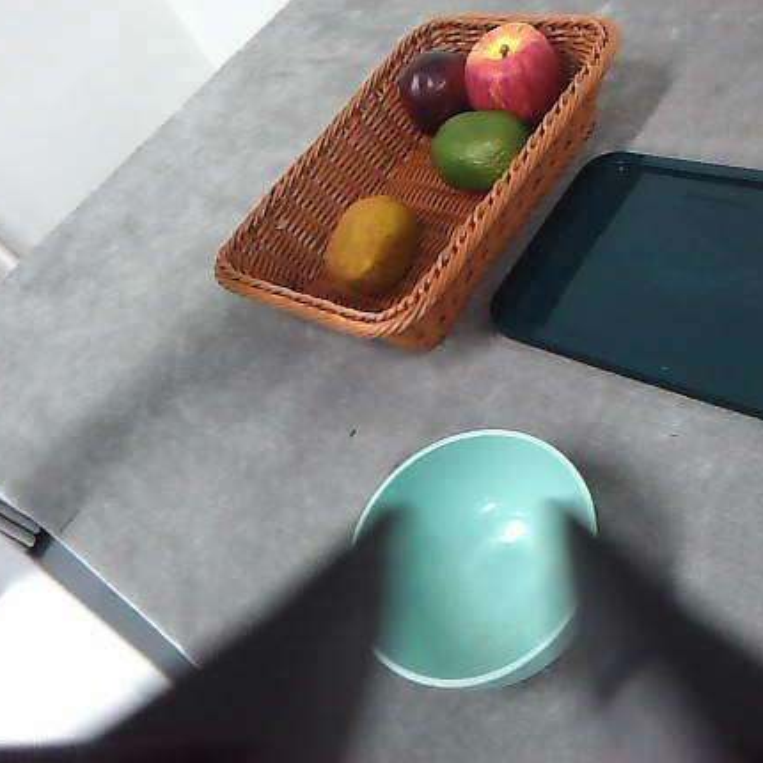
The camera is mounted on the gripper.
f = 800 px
1. Which is the more faraway one, the yellowish fruit or the flat dark green tray?
The yellowish fruit
2. check: width of the yellowish fruit < 1 inch?
No
